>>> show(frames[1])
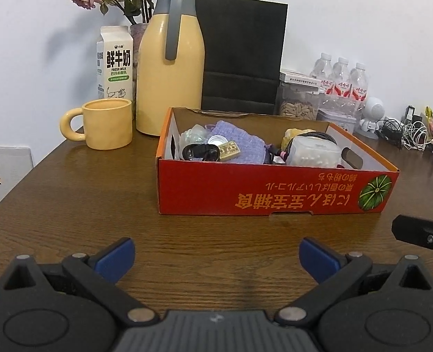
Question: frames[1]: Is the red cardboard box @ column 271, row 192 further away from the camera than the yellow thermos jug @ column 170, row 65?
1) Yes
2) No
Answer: 2

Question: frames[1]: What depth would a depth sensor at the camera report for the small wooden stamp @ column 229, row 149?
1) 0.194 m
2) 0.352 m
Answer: 2

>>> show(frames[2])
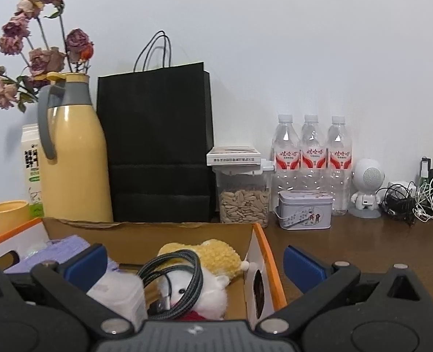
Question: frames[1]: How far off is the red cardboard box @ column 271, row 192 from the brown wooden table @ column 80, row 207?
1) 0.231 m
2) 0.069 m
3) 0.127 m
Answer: 1

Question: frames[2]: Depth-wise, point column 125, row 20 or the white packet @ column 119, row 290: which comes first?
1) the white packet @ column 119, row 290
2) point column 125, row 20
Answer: 1

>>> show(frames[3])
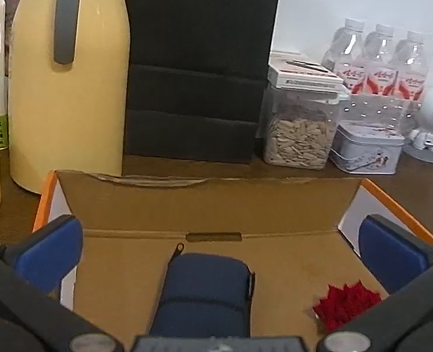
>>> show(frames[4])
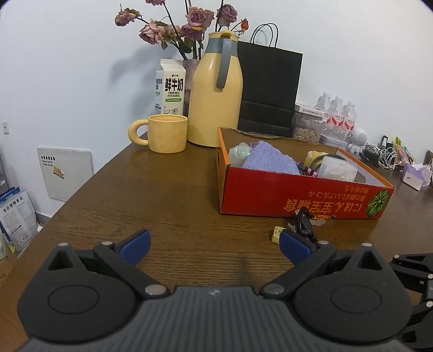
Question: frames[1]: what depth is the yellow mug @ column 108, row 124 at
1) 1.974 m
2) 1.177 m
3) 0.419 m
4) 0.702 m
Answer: 3

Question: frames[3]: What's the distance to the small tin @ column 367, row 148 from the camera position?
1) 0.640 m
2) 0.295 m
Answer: 1

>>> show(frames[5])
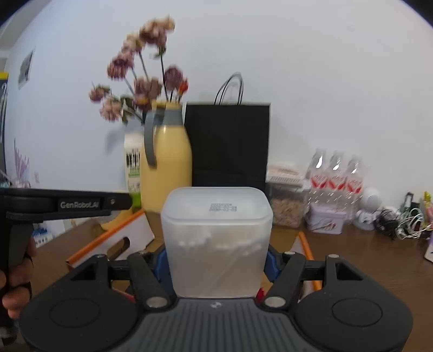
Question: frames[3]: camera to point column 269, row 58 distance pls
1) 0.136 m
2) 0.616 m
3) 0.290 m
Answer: 2

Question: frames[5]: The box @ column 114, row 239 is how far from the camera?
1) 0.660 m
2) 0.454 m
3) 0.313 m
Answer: 3

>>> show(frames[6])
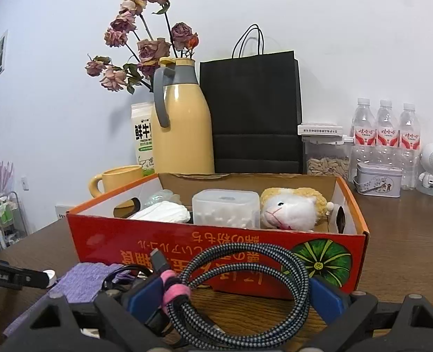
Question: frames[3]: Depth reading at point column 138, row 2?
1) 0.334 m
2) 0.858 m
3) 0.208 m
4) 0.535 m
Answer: 4

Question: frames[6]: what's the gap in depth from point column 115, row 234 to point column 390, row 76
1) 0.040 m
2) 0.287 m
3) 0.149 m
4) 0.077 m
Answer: 2

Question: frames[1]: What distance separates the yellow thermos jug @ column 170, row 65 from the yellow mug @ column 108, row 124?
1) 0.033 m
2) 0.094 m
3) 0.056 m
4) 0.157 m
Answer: 4

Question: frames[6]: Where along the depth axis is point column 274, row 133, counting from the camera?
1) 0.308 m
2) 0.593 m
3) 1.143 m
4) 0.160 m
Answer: 2

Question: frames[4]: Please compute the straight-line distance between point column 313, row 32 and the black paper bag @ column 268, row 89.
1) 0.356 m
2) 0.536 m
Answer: 1

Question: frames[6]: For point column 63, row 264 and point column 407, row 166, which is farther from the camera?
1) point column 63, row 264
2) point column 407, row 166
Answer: 2

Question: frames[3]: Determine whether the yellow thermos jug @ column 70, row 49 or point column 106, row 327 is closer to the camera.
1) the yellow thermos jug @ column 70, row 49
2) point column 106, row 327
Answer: 2

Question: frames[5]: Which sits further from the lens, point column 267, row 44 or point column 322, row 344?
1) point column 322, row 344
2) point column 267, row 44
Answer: 2

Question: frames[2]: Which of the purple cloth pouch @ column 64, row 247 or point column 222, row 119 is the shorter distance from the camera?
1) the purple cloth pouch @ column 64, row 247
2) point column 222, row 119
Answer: 1

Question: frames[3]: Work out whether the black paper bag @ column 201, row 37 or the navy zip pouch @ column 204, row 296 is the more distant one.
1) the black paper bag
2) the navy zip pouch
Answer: 1

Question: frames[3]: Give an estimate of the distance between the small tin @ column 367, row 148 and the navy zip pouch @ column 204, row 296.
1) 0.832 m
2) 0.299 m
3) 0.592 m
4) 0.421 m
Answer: 4

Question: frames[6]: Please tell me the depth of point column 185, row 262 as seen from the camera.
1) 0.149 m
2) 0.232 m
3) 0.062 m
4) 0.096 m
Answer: 2

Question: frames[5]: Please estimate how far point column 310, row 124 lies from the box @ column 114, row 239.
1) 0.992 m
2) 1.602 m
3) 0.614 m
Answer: 3

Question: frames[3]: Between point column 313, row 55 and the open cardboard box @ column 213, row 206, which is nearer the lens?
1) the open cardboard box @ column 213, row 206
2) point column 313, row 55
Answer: 1

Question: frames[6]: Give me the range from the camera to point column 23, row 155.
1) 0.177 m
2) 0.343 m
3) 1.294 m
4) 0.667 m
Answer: 3

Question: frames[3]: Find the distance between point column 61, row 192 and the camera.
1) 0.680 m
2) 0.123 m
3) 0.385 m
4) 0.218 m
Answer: 3

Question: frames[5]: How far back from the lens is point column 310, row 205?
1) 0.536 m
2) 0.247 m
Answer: 1

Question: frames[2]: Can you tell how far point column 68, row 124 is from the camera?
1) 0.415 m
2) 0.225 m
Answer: 1

